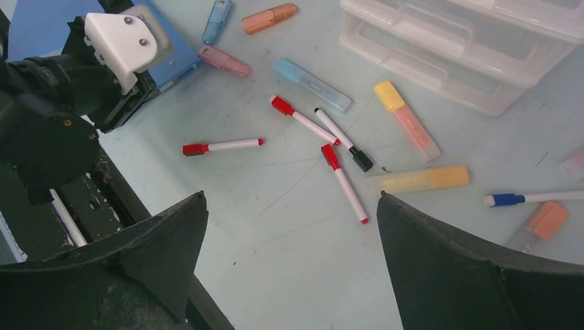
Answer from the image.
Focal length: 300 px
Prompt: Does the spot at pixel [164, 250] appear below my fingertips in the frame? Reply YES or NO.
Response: YES

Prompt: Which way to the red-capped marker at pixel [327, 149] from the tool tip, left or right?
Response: Right

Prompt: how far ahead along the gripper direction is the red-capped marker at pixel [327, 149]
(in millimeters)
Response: 162 mm

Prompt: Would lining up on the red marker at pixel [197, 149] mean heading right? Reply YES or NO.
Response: NO

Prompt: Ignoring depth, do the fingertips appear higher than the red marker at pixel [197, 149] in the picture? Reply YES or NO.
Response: NO

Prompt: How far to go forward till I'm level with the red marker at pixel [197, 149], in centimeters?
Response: 18 cm

